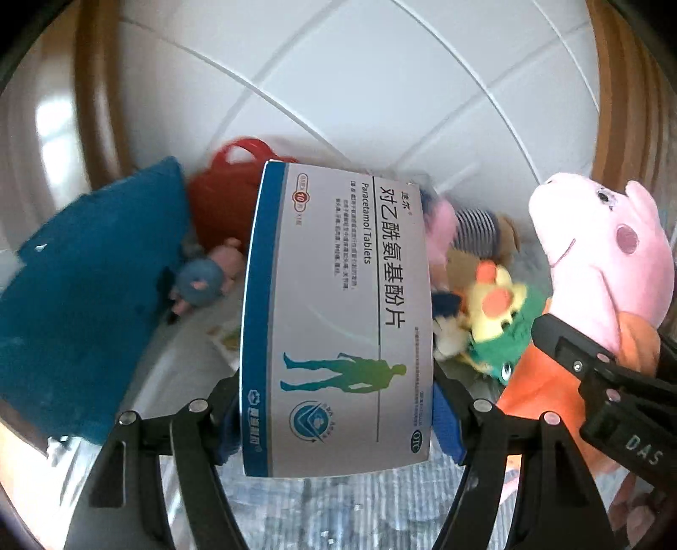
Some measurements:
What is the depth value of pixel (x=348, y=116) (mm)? 533 mm
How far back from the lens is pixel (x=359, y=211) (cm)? 10.3 cm
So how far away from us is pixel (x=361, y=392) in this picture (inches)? 3.4 in
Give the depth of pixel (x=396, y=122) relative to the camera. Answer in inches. 21.1 in
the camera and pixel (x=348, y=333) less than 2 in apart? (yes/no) No
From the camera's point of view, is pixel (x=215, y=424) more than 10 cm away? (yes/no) No
